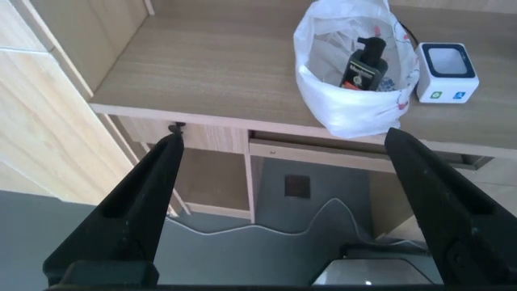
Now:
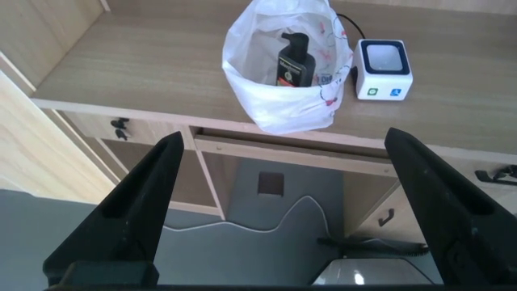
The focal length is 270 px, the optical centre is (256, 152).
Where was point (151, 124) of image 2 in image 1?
[208, 128]
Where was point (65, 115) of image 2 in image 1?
[117, 120]
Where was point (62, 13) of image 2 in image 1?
[116, 17]
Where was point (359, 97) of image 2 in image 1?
[422, 100]
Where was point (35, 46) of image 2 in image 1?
[94, 51]
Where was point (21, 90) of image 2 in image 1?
[81, 95]
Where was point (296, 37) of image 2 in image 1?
[371, 41]
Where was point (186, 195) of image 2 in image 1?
[217, 198]
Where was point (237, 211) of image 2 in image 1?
[266, 214]
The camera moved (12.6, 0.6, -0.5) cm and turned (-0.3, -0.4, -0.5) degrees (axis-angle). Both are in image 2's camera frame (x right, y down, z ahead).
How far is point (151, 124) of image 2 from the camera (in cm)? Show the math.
In image 1: (208, 128)
Lens distortion: small
Without the rotation = (208, 128) rotated by (0.3, 0.4, 0.5) degrees = (210, 126)
Parallax in x = 210 − 151 = 59 px
Pixels from centre = 210 − 256 = -46 px
Depth = (focal length × move right − pixels from centre × move ahead) ÷ parallax = (270 × 12.6 − (-46) × (-0.5)) ÷ 59 = (3402 − 23) ÷ 59 = 3379 ÷ 59 = 57.3 cm
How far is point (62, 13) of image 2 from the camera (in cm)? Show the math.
In image 1: (116, 17)
Lens distortion: small
Without the rotation = (116, 17) rotated by (0.3, 0.4, 0.5) degrees = (119, 15)
Parallax in x = 119 − 62 = 57 px
Pixels from centre = 119 − 256 = -137 px
Depth = (focal length × move right − pixels from centre × move ahead) ÷ parallax = (270 × 12.6 − (-137) × (-0.5)) ÷ 57 = (3402 − 68.5) ÷ 57 = 3333.5 ÷ 57 = 58.5 cm
